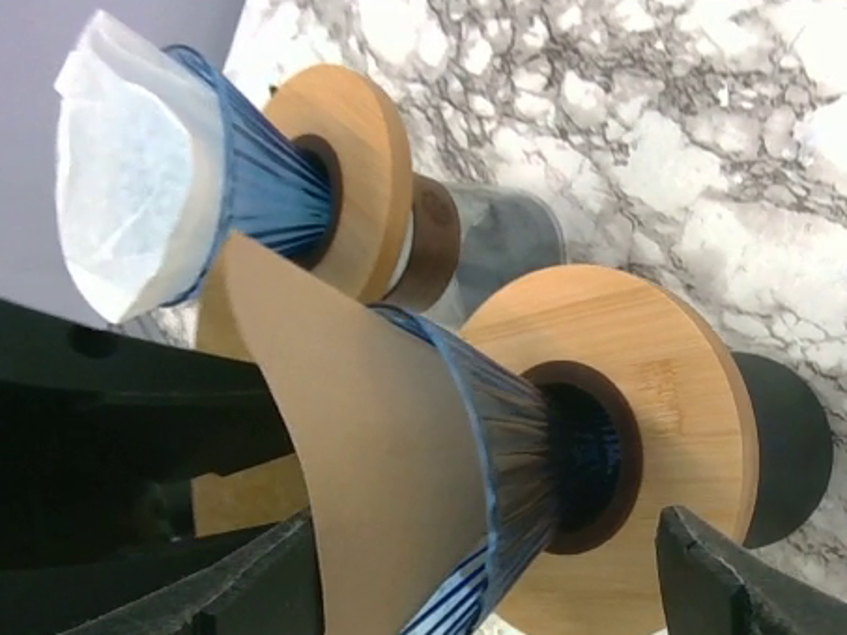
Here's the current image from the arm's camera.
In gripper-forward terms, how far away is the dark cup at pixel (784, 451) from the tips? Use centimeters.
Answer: About 9.9 cm.
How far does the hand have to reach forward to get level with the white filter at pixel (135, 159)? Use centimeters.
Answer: I'd say 16.8 cm.
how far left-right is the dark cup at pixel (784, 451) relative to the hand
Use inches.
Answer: Just about 4.4 in right.
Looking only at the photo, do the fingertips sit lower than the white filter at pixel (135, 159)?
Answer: Yes.
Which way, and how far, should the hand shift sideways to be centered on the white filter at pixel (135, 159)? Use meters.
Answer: Close to 0.137 m left.
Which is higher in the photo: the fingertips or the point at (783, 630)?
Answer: The fingertips are higher in the photo.
